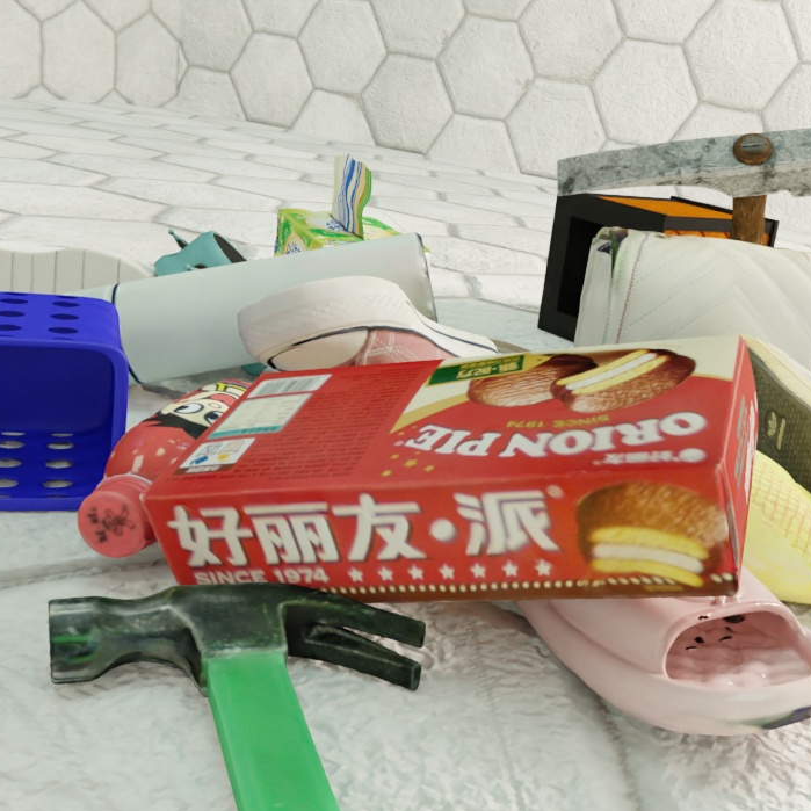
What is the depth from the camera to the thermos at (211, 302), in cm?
68.4
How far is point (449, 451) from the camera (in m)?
0.418
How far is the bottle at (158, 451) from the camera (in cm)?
50.5
